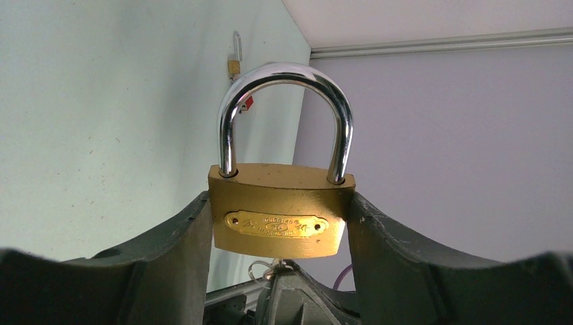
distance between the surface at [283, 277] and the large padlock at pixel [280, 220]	6.3 centimetres.
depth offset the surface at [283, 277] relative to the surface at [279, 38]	-56.2 centimetres.
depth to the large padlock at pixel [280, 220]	13.6 centimetres.
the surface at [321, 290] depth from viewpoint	22.9 centimetres.
